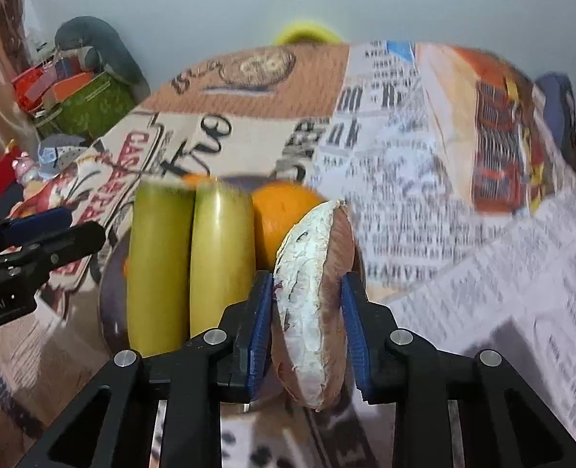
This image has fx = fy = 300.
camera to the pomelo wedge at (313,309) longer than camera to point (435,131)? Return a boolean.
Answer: false
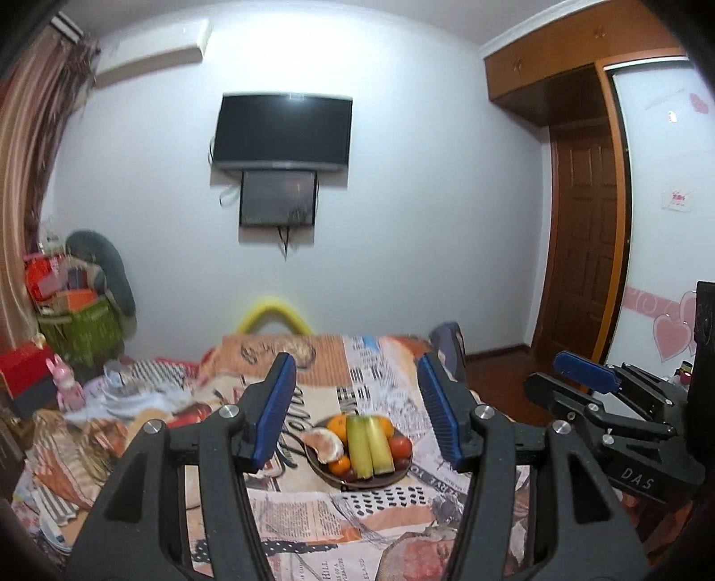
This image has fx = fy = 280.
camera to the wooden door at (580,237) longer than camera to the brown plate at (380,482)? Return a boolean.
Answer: true
